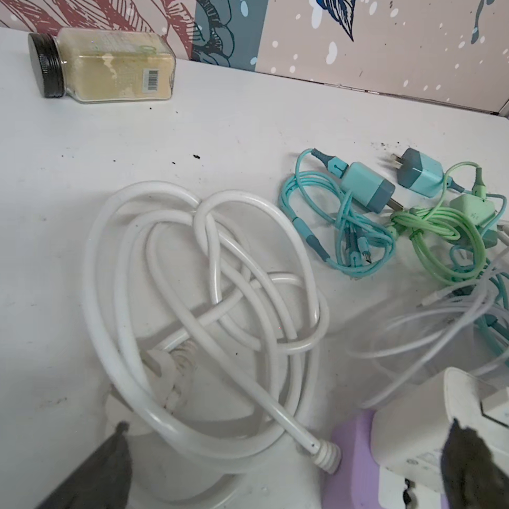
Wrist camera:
wrist view, how much up or down to line the jaws with the spice jar at (108, 64) in centimeters? Tell me briefly.
Answer: Roughly 8.1cm up.
can u tell if the teal chargers at (368, 185) is left or right of gripper
Tell me briefly.
Answer: Looks like right.
How much left-right adjustment before the fingers are lined up with the white charger at (410, 423) in centimeters? Tell me briefly.
Answer: Roughly 5.7cm to the right for the white charger at (410, 423).
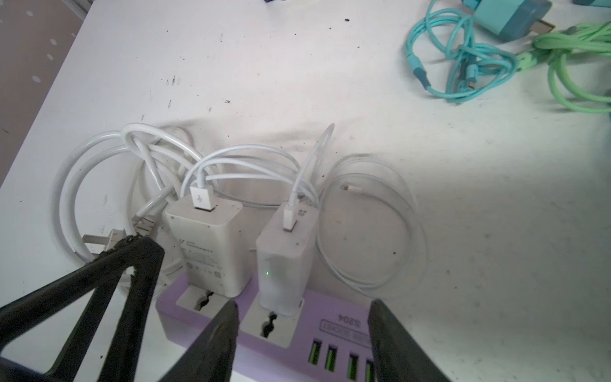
can u tell if the cream-white charger at (205, 244) is left or right of gripper
Tell me briefly.
Answer: Looks like left.
